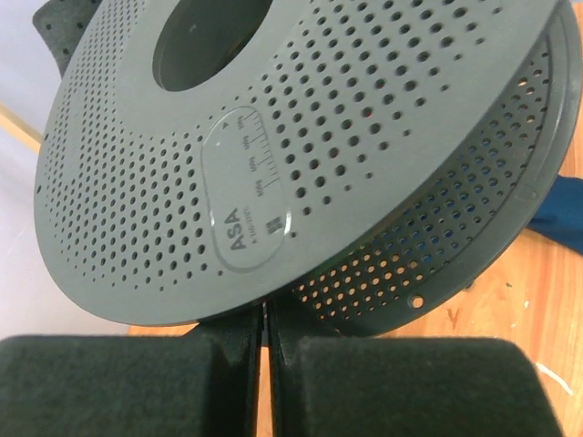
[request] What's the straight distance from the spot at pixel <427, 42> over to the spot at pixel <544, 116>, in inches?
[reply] About 2.3in.
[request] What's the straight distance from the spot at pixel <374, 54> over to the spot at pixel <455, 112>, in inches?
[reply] About 0.9in.
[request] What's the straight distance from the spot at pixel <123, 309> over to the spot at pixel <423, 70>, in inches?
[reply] About 3.6in.
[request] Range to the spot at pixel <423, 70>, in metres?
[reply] About 0.074m.
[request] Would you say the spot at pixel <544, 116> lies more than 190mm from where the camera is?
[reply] No.
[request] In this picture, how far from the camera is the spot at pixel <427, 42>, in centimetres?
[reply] About 7.6cm.
